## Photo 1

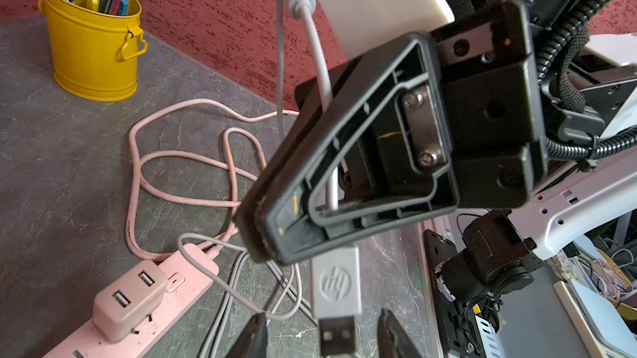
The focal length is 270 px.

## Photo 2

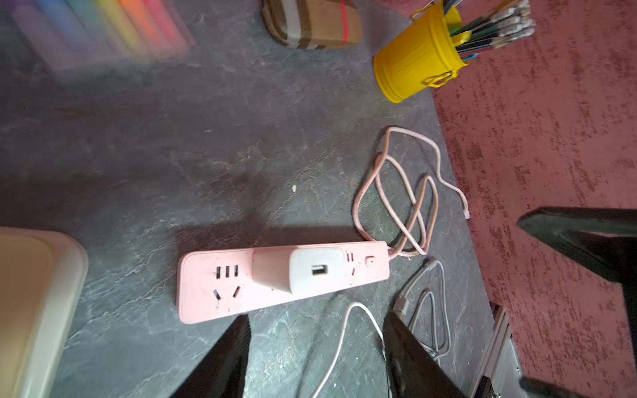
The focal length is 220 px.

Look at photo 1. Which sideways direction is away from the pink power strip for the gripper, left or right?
right

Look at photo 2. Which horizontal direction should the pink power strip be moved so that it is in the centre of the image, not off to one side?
right

